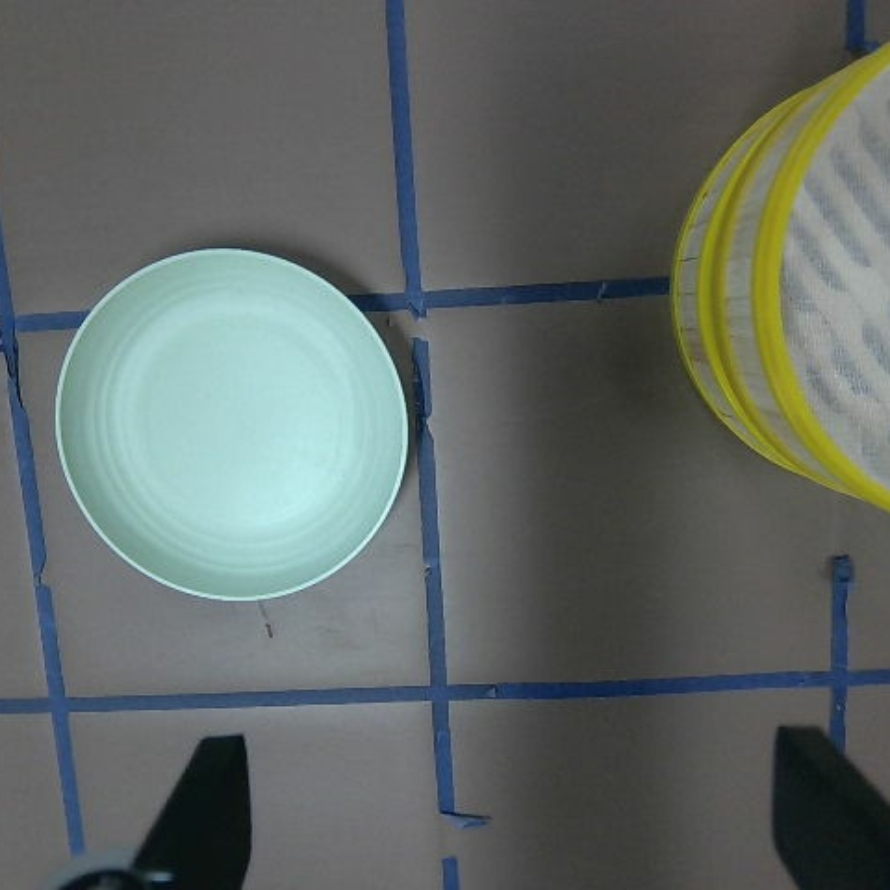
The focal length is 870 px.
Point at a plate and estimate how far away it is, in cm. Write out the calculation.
Pixel: (234, 421)
Opposite edges: (56, 425), (406, 425)
Size in the image = 406 - 56 = 350 px
Actual size ~ 20.1 cm
Distance = focal length * actual size / size in the image = 870 * 20.1 / 350 = 50.0 cm
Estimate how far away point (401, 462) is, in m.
0.49
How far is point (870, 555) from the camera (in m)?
0.51
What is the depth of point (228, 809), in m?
0.13
